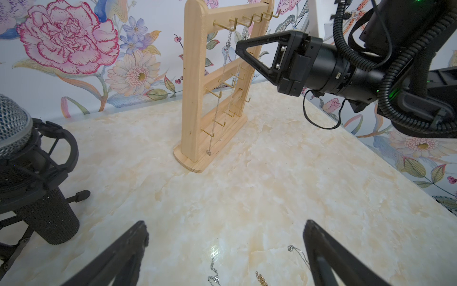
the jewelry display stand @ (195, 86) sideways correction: left by 5 cm
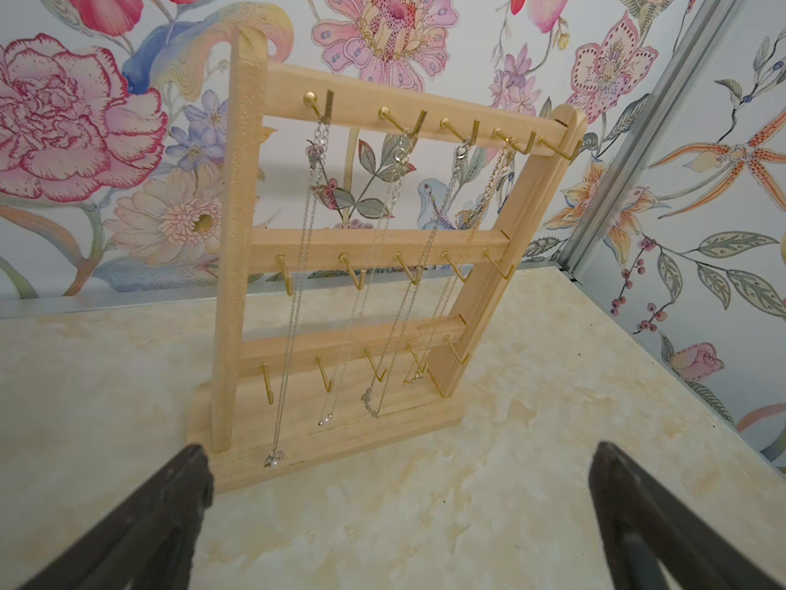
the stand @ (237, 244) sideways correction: left by 9 cm
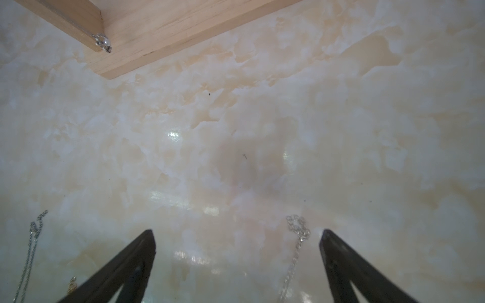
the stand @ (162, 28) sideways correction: left by 7 cm
